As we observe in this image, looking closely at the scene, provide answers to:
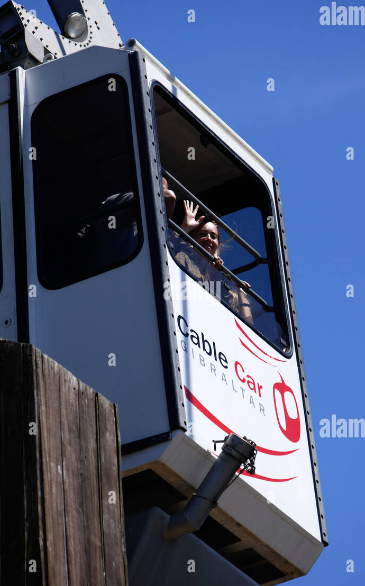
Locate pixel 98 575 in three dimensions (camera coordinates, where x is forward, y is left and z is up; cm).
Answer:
(402, 31, -105)

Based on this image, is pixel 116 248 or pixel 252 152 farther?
pixel 252 152

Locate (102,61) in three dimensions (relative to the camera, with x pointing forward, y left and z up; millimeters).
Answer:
(7140, 520, 1512)

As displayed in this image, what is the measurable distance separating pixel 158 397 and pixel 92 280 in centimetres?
93

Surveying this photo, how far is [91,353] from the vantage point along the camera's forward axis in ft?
20.8

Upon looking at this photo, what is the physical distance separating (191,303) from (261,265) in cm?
165

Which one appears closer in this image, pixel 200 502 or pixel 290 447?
pixel 200 502

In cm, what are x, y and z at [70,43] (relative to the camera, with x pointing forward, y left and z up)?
(820, 84, 187)

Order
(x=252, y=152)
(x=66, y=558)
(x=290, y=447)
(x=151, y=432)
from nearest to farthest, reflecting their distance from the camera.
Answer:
(x=66, y=558)
(x=151, y=432)
(x=290, y=447)
(x=252, y=152)

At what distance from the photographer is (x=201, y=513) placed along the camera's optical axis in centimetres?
604

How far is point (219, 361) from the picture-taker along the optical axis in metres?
6.70

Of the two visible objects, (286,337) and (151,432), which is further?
(286,337)

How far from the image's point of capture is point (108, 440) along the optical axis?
4.36m

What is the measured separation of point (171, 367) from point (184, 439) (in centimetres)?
41

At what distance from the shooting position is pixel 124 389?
6161 millimetres

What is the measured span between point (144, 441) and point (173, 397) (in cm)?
29

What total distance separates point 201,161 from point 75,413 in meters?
4.54

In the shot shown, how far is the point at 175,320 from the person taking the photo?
633cm

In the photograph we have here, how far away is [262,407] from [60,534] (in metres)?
3.37

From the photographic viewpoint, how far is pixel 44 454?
12.4ft

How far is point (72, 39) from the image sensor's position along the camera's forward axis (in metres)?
8.32

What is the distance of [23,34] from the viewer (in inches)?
300

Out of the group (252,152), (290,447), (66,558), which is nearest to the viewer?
(66,558)
